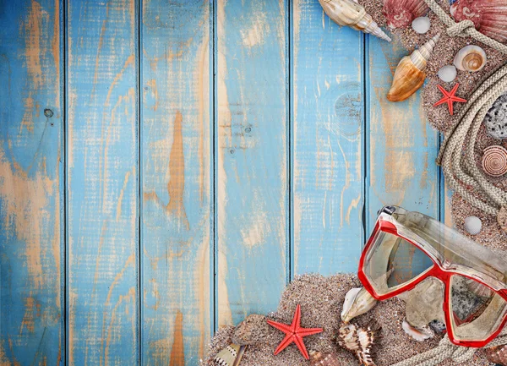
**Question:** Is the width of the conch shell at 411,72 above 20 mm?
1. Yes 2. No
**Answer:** 1

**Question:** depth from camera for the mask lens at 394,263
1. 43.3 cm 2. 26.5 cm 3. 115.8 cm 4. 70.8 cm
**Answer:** 4

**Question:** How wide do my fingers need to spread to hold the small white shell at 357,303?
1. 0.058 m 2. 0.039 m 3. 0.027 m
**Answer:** 3

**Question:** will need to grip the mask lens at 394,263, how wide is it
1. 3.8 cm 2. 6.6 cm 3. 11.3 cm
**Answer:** 2

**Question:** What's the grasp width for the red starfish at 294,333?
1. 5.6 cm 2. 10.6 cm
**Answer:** 1

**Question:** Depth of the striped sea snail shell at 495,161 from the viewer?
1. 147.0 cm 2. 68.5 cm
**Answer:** 2

